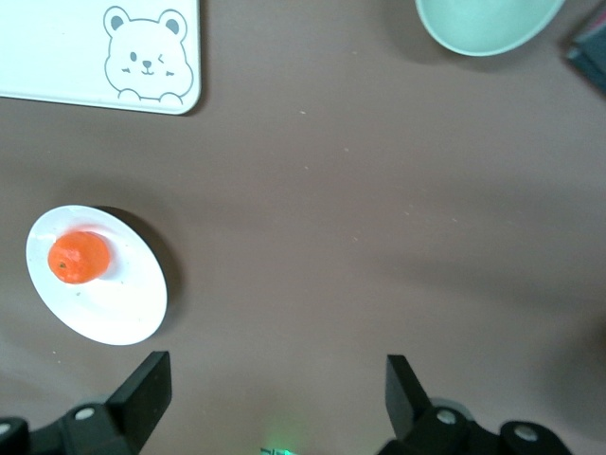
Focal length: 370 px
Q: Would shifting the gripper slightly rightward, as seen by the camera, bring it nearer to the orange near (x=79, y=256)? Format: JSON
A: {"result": "no"}
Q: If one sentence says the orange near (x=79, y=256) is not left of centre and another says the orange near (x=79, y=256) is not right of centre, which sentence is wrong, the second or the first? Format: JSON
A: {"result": "the first"}
